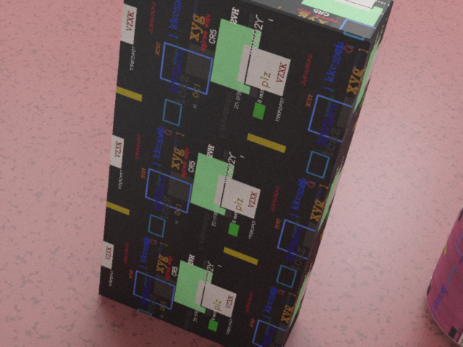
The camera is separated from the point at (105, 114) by 0.55 m.
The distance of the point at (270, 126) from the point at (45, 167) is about 0.21 m.
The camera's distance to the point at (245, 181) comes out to 0.36 m.
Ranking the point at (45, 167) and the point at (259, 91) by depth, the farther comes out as the point at (45, 167).
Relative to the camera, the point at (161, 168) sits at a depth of 0.37 m.
